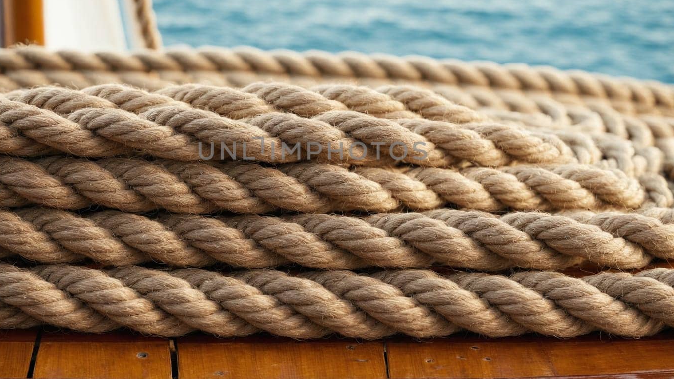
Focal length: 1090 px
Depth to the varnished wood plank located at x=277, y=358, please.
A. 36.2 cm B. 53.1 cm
B.
